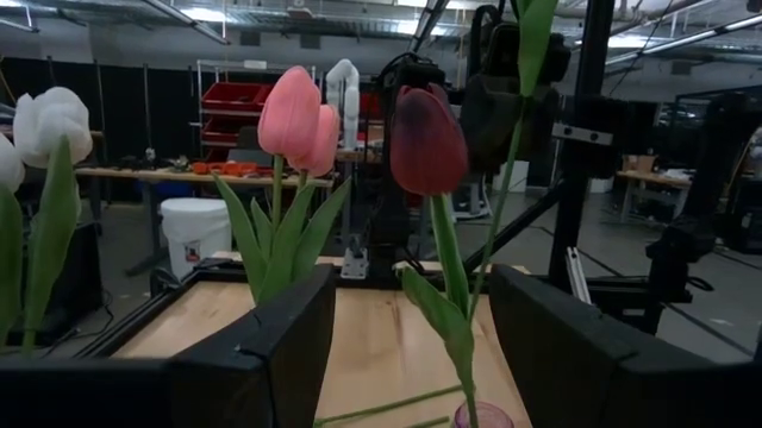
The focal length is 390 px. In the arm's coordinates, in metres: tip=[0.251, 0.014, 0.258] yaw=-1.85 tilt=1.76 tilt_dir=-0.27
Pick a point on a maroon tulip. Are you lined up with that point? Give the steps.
Maroon tulip: pixel (428, 140)
Where the gripper would land if it went straight down: below the image
Gap right in the image ≈ 0.005 m
Gap up in the image ≈ 0.048 m
Image right, in the arm's axes = (cos(yaw), sin(yaw)) = (cos(-1.85), sin(-1.85)) = (-0.276, -0.961)
Image up, in the arm's axes = (-sin(yaw), cos(yaw)) = (0.961, -0.276)
Move = gap right × image right + gap up × image up = 0.005 × (-0.276, -0.961) + 0.048 × (0.961, -0.276) = (0.045, -0.018) m
Goal = tip + move = (0.251, 0.014) + (0.045, -0.018) = (0.296, -0.004) m
Distance to move = √(0.045² + (-0.018)²) = 0.048 m
Lined up (within 0.02 m)? 0.048 ≥ 0.02, so no
